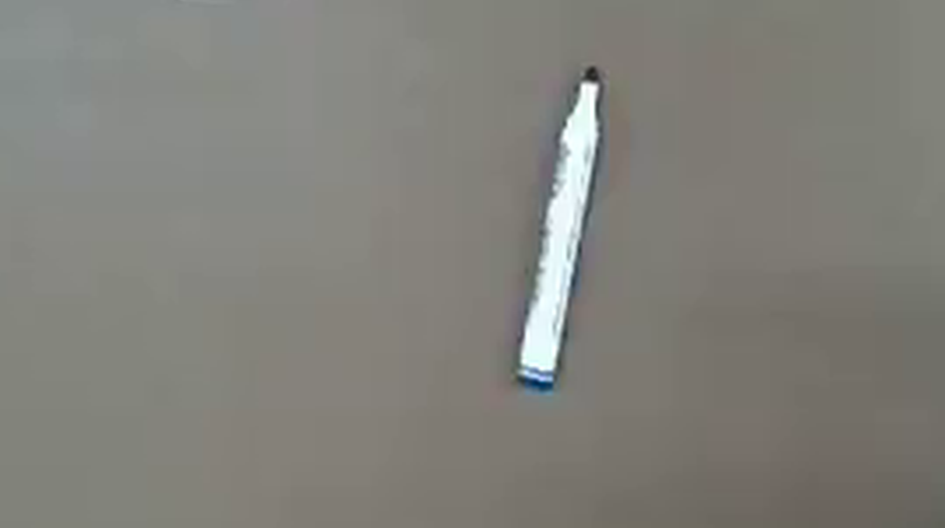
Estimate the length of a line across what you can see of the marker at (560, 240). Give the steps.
True size ≈ 13.6 cm
Endpoints: (532, 387), (593, 71)
Size in pixels = sqrt((593 - 532)^2 + (387 - 71)^2) = 322 px
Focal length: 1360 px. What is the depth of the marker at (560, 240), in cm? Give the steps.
Distance = focal length * true size / size in pixels = 1360 * 13.6 / 322 = 57.4 cm
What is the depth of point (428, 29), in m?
0.57
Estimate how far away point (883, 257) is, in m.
0.59
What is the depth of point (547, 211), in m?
0.58
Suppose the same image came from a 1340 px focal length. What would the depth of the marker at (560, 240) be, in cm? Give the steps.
Distance = focal length * true size / size in pixels = 1340 * 13.6 / 322 = 56.6 cm
